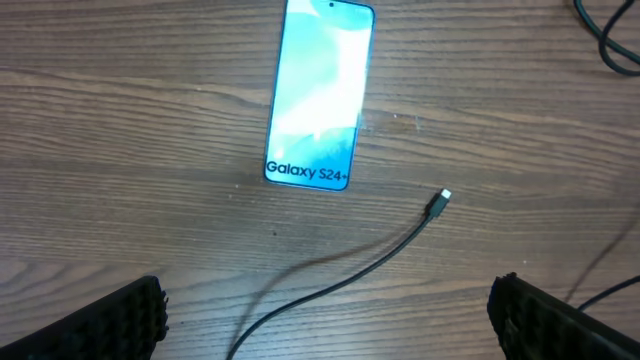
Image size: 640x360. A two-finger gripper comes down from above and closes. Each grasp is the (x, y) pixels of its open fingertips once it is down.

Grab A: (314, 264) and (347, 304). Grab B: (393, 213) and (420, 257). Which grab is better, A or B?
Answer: B

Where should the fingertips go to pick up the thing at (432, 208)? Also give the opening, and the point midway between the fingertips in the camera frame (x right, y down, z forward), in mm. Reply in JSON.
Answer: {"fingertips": [[384, 235], [400, 257]], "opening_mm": 27, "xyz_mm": [66, 61, 300]}

